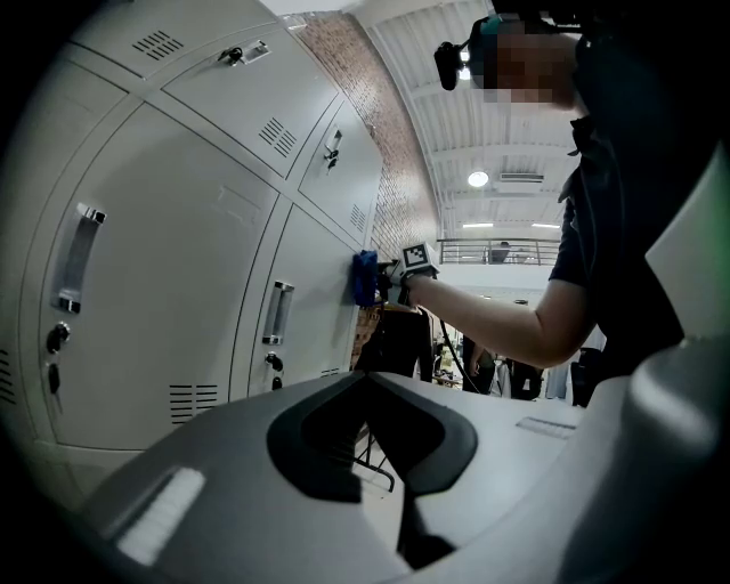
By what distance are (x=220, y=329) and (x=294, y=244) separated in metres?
0.185

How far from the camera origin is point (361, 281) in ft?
1.565

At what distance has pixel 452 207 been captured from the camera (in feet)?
14.589

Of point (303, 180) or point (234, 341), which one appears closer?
point (234, 341)

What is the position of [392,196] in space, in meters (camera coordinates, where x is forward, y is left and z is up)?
(1.843, -0.326, 1.088)

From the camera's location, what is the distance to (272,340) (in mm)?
262

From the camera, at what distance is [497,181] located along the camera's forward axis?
3343 mm

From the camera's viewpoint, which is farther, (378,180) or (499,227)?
(499,227)

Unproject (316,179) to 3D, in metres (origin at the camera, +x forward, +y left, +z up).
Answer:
(0.328, 0.104, 0.240)

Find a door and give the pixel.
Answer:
(171, 298)

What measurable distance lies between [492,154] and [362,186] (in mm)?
4745

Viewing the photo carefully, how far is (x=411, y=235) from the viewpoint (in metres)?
2.479

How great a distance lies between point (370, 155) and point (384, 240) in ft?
3.861

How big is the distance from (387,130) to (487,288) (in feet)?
13.050

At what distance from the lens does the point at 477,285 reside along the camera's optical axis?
12.749ft

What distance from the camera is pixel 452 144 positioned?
9.913ft

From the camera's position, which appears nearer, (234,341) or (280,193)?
(234,341)

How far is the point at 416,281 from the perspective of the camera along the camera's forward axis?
39.1 cm

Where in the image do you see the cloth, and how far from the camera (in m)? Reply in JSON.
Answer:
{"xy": [364, 278], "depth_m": 0.480}
